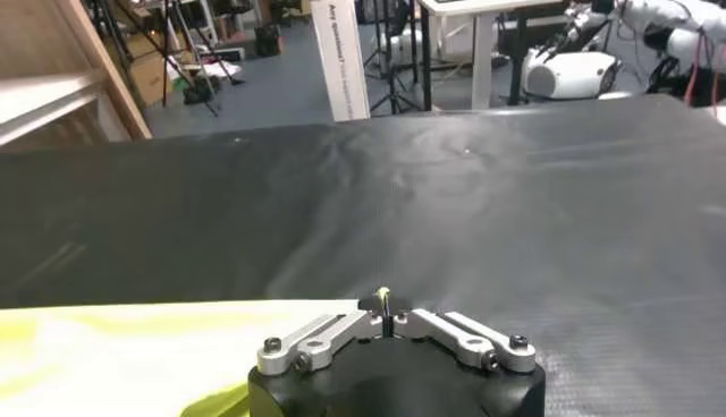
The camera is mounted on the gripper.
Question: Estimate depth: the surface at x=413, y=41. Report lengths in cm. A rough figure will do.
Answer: 295

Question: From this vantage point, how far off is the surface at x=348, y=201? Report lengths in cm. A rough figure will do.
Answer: 34

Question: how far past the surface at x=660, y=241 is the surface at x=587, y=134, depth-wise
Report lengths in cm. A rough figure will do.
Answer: 13

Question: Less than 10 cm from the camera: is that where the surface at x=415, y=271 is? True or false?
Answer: false

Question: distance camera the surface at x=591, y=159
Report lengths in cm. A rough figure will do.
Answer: 34

